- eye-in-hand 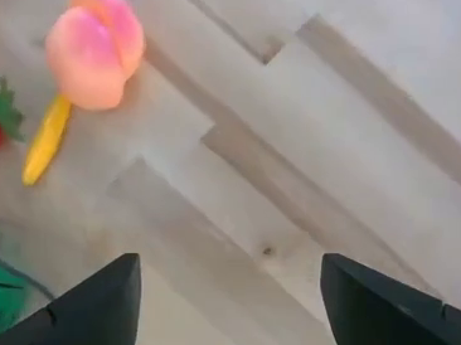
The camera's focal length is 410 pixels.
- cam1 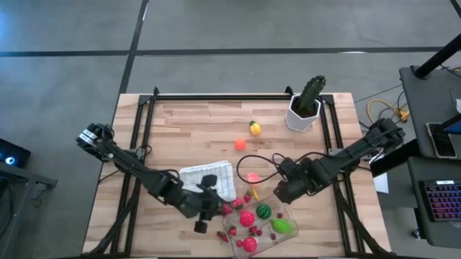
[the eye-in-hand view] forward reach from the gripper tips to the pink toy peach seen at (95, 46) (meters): 0.118
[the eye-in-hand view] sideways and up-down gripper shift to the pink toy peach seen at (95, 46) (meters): left by 0.064, then up by 0.057
